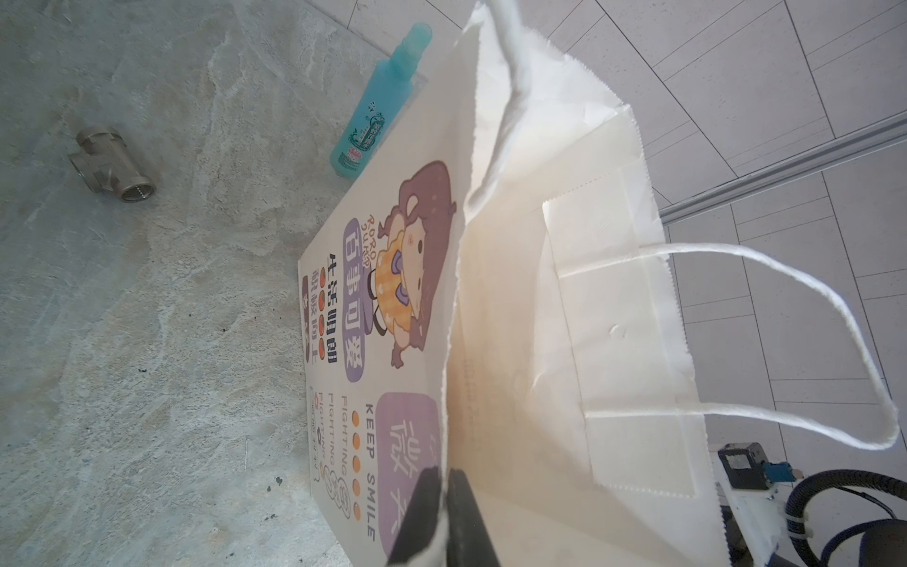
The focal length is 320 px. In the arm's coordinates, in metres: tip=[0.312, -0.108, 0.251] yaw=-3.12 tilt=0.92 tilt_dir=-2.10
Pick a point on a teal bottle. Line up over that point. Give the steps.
Teal bottle: at (380, 103)
Spot straight below the gripper: (283, 428)
Gap right in the image ≈ 0.026 m
Gap up in the image ≈ 0.252 m
Image right, in the arm's axes = (cos(yaw), sin(yaw)) = (cos(-3.12), sin(-3.12)) = (-1.000, -0.022)
Image up, in the arm's axes = (-sin(yaw), cos(yaw)) = (0.022, -1.000)
Move = gap right × image right + gap up × image up = 0.026 × (-1.000, -0.022) + 0.252 × (0.022, -1.000) = (-0.020, -0.253) m
Goal = tip + move = (0.312, -0.108) + (-0.020, -0.253) = (0.292, -0.361) m
Distance to move = √((-0.020)² + (-0.253)²) = 0.254 m
Lined up to begin with (within 0.02 m)? 0.254 ≥ 0.02, so no
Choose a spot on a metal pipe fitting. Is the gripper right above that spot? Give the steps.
Metal pipe fitting: at (110, 164)
Spot straight below the gripper: (283, 428)
Gap right in the image ≈ -0.145 m
Gap up in the image ≈ 0.183 m
Image right, in the arm's axes = (cos(yaw), sin(yaw)) = (cos(-3.12), sin(-3.12)) = (-1.000, -0.022)
Image up, in the arm's axes = (-sin(yaw), cos(yaw)) = (0.022, -1.000)
Move = gap right × image right + gap up × image up = -0.145 × (-1.000, -0.022) + 0.183 × (0.022, -1.000) = (0.149, -0.180) m
Goal = tip + move = (0.312, -0.108) + (0.149, -0.180) = (0.461, -0.288) m
Distance to move = √(0.149² + (-0.180)²) = 0.234 m
Lined up (within 0.02 m)? 0.234 ≥ 0.02, so no
